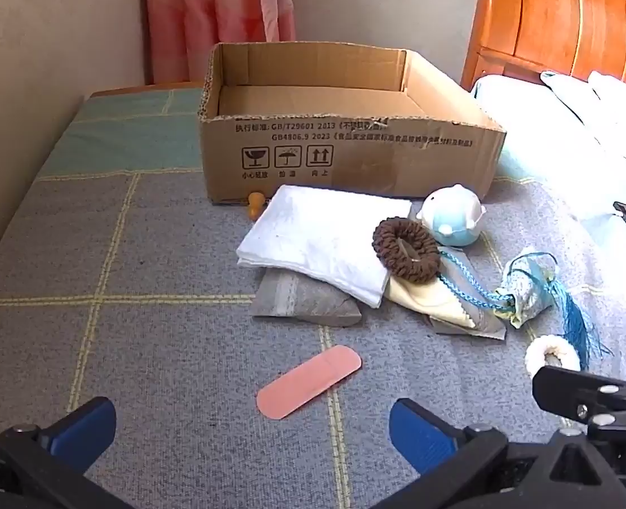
Euclidean distance point (62, 226) to point (154, 126) (metres) = 0.176
distance to point (62, 226) minus distance to point (62, 434) (metres) = 0.215
Euclidean distance point (66, 278) to point (62, 434) (metres) = 0.212
point (145, 44) camera distance (metres) = 0.795
camera range to point (154, 126) (metres) = 0.426
